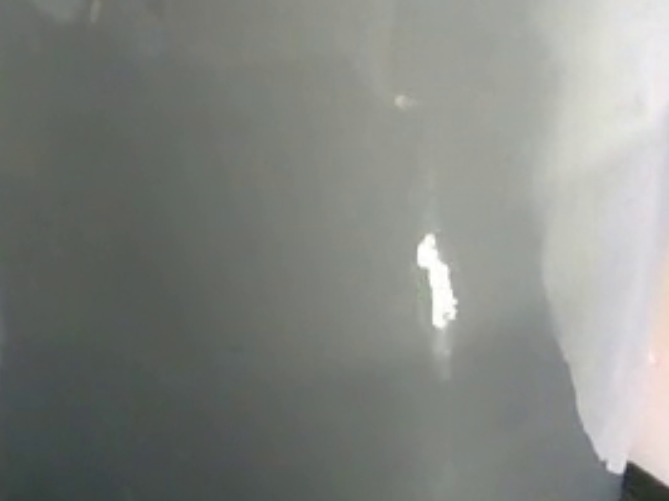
What's the camera's distance to the spot at pixel column 318, row 378? I need it in centimeters. Roughly is fine. Spell it out.
=> Six centimetres
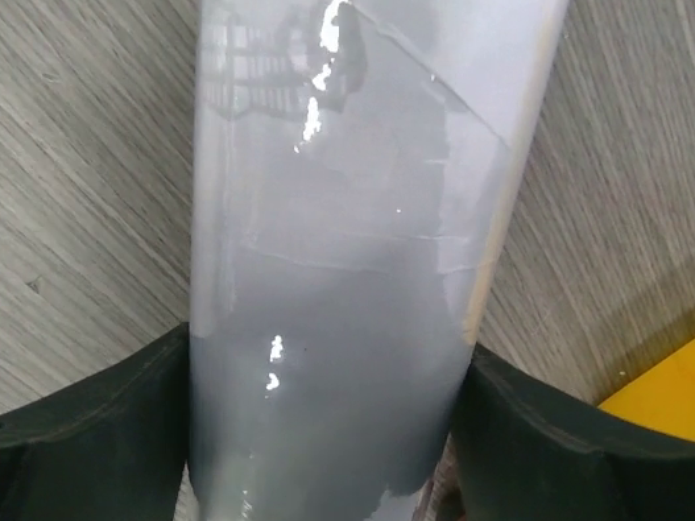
What's the camera's distance to the spot at pixel column 264, row 408? I need it in centimeters. Roughly is fine. Spell it out.
=> Ten centimetres
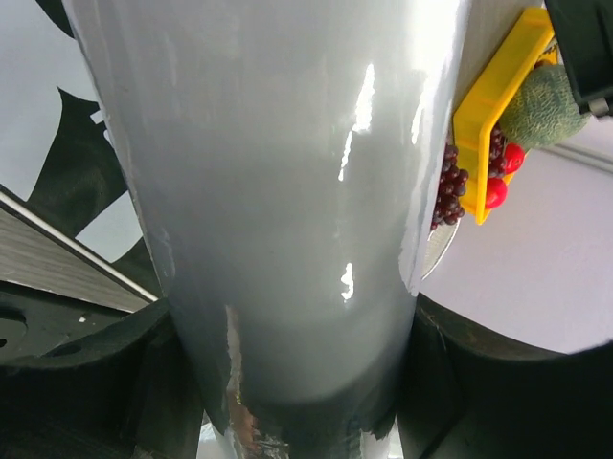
What's the camera's distance to the spot at pixel column 410, row 404? I need it in centimeters. Roughly is fine. Spell it out.
=> Ten centimetres
